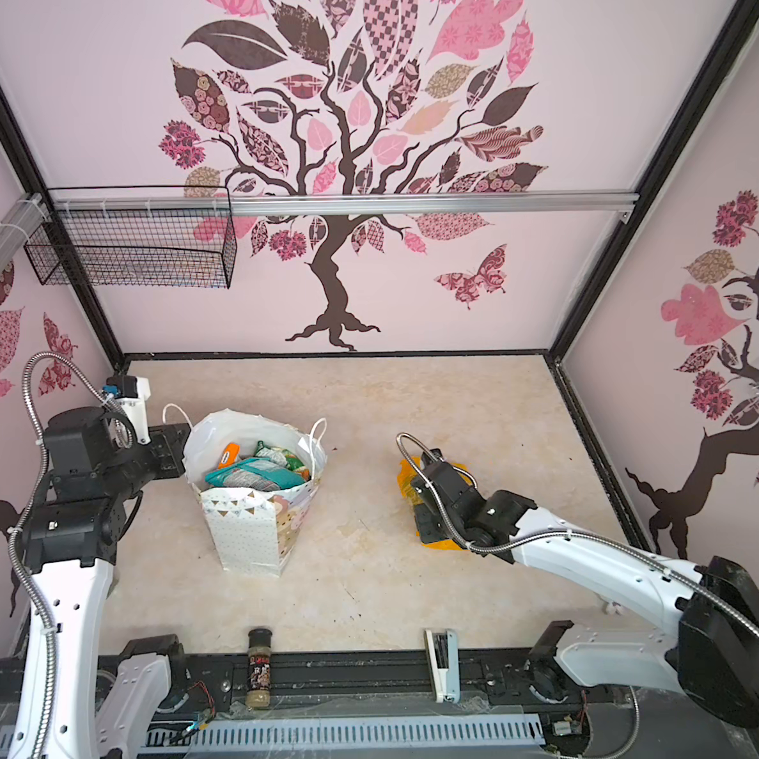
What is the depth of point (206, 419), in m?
0.781
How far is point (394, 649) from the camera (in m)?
0.793
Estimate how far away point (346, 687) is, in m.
0.766
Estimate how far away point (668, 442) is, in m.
0.822
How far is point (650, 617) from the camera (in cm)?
46.6
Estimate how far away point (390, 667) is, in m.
0.781
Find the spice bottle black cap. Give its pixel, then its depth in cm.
(259, 660), 74.9 cm
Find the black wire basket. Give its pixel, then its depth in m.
(96, 247), 1.228 m
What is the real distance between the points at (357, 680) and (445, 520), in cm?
34.6
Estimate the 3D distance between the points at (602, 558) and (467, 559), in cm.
41.0
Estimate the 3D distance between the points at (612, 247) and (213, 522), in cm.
100.7
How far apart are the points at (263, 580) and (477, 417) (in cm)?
61.4
